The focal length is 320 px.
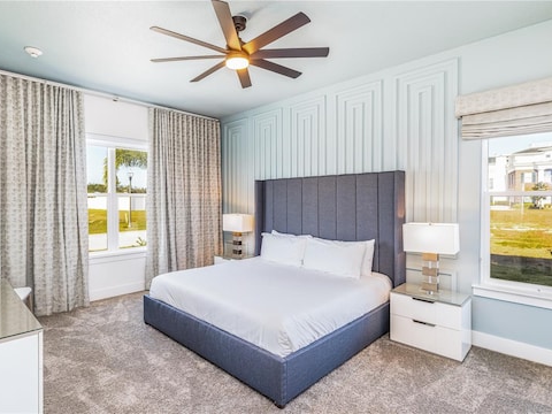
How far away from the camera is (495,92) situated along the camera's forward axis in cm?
300

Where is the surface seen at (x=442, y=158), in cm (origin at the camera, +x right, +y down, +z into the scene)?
(159, -48, 333)

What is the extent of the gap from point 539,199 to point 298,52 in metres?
2.43

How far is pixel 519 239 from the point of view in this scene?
313cm

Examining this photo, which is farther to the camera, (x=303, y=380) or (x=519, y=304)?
(x=519, y=304)

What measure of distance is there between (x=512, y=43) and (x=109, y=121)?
14.4 feet

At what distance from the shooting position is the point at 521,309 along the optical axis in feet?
9.72

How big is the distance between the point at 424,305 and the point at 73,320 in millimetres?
3544

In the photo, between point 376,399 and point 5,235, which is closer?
point 376,399

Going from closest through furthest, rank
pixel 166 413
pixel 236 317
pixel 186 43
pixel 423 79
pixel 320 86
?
pixel 166 413 < pixel 236 317 < pixel 186 43 < pixel 423 79 < pixel 320 86

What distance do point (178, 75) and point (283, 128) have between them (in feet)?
5.40

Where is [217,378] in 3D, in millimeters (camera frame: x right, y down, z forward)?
(-438, 1271, 2349)

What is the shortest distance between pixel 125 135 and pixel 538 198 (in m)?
4.59

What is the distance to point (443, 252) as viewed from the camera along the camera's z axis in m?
2.92

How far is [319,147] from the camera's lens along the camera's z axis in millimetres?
4210

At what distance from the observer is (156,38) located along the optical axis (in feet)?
8.86

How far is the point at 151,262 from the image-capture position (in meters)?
4.50

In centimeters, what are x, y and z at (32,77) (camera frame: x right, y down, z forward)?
(-275, -146, 336)

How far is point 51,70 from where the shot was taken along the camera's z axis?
3.23 m

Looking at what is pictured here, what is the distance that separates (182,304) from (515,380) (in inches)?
103

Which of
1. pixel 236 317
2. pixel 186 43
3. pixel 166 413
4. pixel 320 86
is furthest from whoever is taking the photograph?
pixel 320 86

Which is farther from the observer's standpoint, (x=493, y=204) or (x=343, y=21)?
(x=493, y=204)

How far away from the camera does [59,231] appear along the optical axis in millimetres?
3519
